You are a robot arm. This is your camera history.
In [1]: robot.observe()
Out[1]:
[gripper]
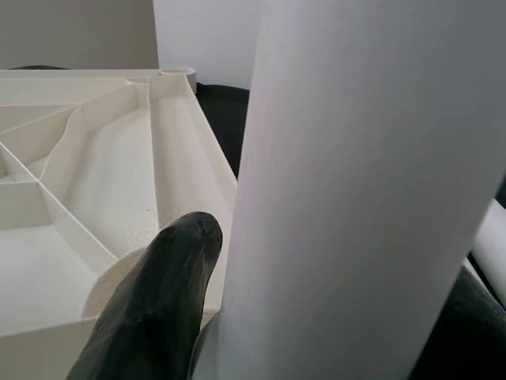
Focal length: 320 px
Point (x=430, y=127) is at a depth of 0.050 metres.
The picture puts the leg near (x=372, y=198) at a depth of 0.054 metres.
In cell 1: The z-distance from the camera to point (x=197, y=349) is 0.067 metres.
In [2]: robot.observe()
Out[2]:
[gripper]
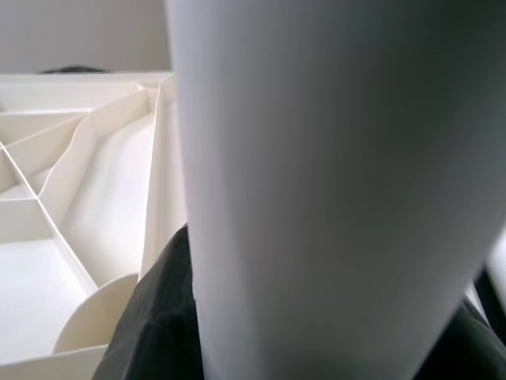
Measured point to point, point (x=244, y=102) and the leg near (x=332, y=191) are 0.018 metres apart.
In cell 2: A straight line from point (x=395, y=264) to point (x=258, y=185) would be 0.026 metres long.
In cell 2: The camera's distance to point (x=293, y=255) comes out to 0.052 metres.
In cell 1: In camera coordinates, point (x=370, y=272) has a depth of 0.057 metres.
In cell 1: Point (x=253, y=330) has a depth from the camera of 0.060 metres.
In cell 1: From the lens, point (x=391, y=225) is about 0.055 metres away.
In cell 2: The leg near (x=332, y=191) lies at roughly 0.047 metres from the camera.
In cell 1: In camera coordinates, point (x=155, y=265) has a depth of 0.065 metres.
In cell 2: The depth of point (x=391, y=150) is 0.044 metres.
